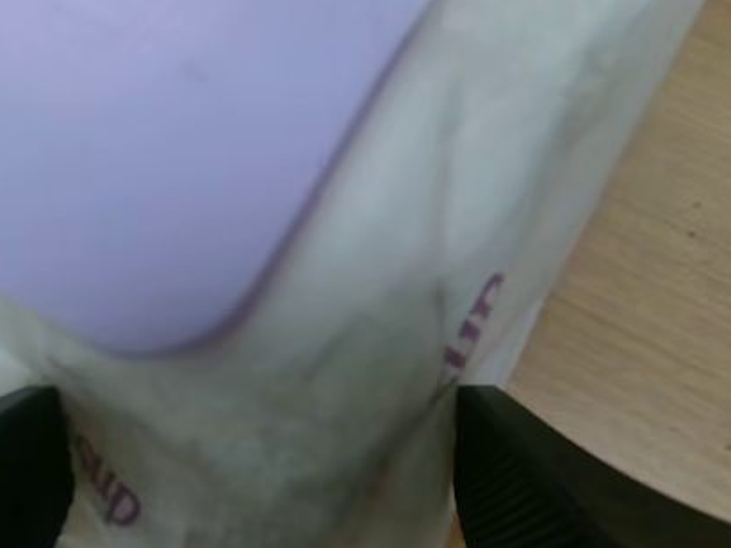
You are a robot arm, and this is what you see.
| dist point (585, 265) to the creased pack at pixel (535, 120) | 3.0 cm |
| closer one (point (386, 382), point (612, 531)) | Point (612, 531) |
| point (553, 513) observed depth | 7.7 cm |
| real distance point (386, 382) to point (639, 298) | 5.1 cm |
